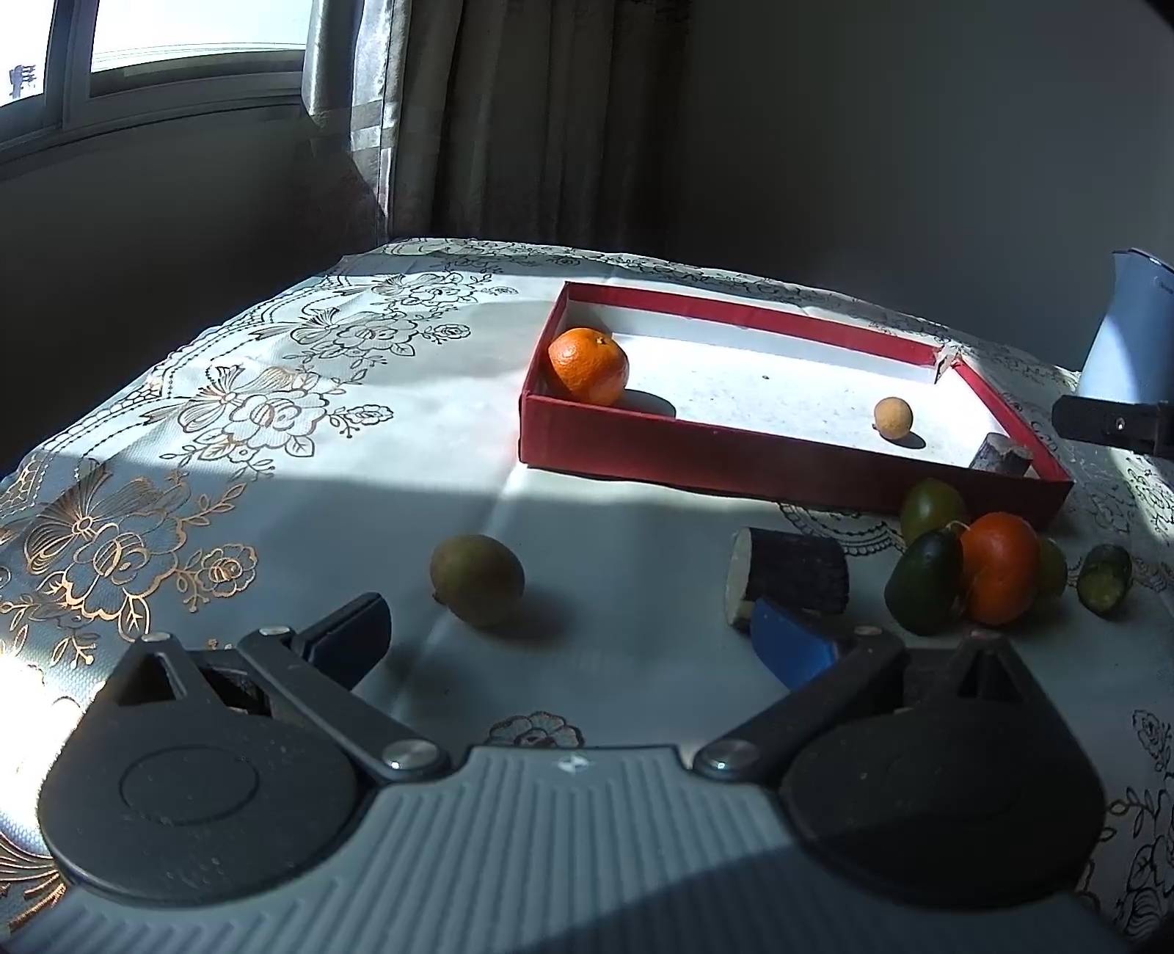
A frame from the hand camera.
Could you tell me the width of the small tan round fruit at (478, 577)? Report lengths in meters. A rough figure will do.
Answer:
About 0.03 m
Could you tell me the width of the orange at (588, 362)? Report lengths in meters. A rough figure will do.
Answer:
About 0.04 m
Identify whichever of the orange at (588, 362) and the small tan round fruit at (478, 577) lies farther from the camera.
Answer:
The orange
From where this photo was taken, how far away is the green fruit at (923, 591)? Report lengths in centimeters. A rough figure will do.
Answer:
About 17 cm
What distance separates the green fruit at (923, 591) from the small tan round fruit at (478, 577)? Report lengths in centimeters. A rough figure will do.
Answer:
About 16 cm
